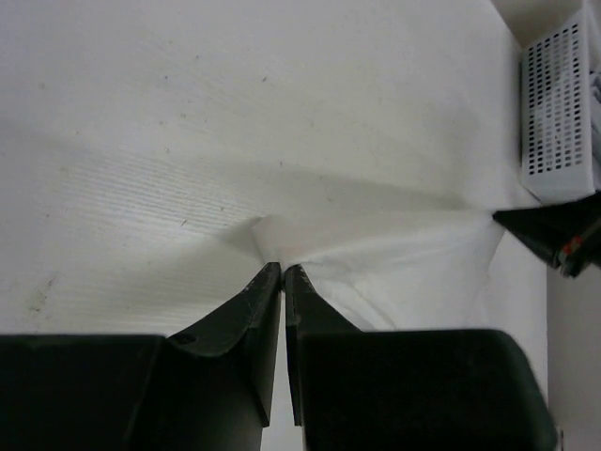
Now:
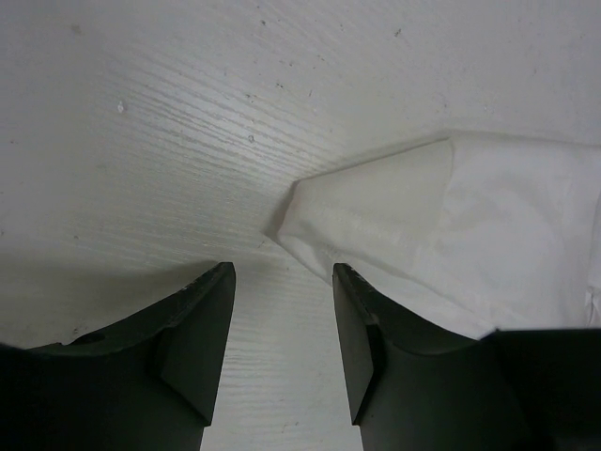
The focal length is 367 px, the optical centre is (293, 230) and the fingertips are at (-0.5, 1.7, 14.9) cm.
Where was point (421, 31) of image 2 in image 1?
[282, 78]
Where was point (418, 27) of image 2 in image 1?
[279, 76]
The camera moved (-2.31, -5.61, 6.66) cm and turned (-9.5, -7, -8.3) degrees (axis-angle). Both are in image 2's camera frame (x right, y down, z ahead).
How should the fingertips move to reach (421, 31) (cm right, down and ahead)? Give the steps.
Same point in image 1: (282, 78)
Lens distortion: small
Corrected for the turn = (282, 78) rotated by (9.5, 7, 8.3) degrees = (357, 3)
Disparity in x = 357 - 421 = -64 px
Pixels from centre = 357 - 293 = 64 px
Depth = (focal length * move right - pixels from centre * move ahead) / disparity = (367 * (-2.31) - 64 * 6.66) / (-64) = (-847.77 - 426.24) / (-64) = -1274.01 / (-64) = 19.9 cm
Right of the camera ≈ 7.0 cm
Down from the camera ≈ -11.0 cm
Offset = (right, down, depth) - fingertips = (7.0, -11.0, 19.9) - (-0.5, 1.7, 14.9) = (7.5, -12.7, 5.0) cm
Between the fingers? no
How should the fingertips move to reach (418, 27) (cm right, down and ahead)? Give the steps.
Same point in image 1: (279, 76)
Lens distortion: small
Corrected for the turn = (279, 76) rotated by (9.5, 7, 8.3) degrees = (354, 0)
Disparity in x = 354 - 418 = -64 px
Pixels from centre = 354 - 293 = 61 px
Depth = (focal length * move right - pixels from centre * move ahead) / disparity = (367 * (-2.31) - 61 * 6.66) / (-64) = (-847.77 - 406.26) / (-64) = -1254.03 / (-64) = 19.6 cm
Right of the camera = (x - centre x) * depth / focal length = (418 - 293) * 19.6 / 367 = 6.7 cm
Down from the camera = (y - centre y) * depth / focal length = (27 - 230) * 19.6 / 367 = -10.8 cm
Offset = (right, down, depth) - fingertips = (6.7, -10.8, 19.6) - (-0.5, 1.7, 14.9) = (7.2, -12.5, 4.7) cm
Between the fingers? no
